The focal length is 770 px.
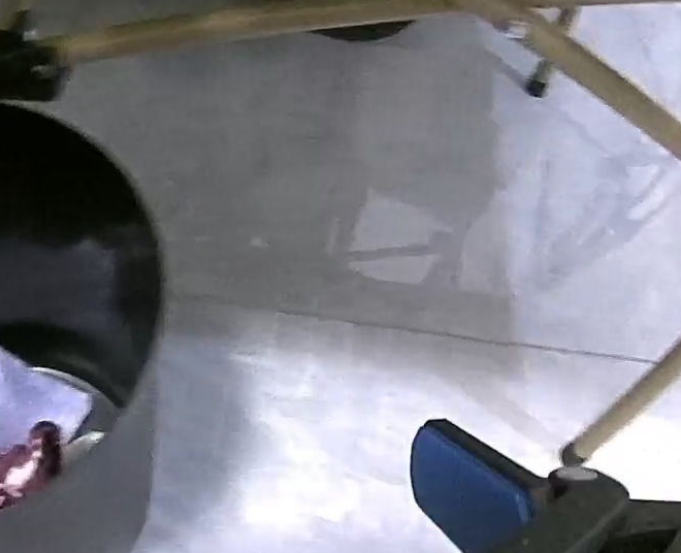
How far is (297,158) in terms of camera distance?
2.367ft

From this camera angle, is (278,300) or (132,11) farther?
(132,11)

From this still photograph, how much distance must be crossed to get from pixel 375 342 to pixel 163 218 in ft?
0.694

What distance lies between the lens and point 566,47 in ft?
0.901

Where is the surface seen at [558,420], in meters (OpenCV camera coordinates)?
(0.188, 0.120, 0.627)

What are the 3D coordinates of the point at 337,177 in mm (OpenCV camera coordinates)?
(-2, -92, 718)

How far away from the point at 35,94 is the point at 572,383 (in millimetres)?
508

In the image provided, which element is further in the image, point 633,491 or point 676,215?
point 676,215

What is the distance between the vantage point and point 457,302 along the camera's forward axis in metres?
0.670

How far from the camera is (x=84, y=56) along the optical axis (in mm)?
306

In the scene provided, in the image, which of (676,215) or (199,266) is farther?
(676,215)

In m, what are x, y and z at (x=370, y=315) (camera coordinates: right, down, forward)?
(0.026, 0.032, 0.645)

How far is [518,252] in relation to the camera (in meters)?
0.714

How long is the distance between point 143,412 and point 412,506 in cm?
31.2

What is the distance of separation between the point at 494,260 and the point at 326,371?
0.201 meters

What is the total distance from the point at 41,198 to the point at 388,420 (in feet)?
1.081

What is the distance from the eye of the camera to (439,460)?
128mm

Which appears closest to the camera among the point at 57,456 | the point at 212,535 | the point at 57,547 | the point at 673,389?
the point at 57,547

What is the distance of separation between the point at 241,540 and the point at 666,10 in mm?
934

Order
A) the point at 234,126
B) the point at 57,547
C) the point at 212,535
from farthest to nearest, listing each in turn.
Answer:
1. the point at 234,126
2. the point at 212,535
3. the point at 57,547

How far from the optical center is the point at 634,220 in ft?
2.521

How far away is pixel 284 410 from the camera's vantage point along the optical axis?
58.4cm

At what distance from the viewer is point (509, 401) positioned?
2.058ft
